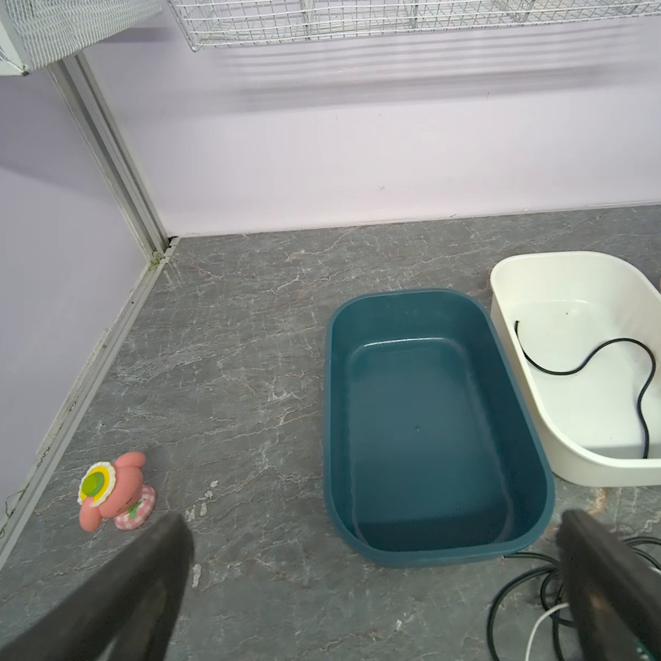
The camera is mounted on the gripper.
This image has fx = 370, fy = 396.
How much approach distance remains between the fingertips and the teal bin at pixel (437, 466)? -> 0.186 m
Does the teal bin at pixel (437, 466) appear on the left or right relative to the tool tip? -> right
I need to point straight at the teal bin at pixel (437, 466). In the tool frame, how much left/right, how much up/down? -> 0.068 m right, 0.171 m down
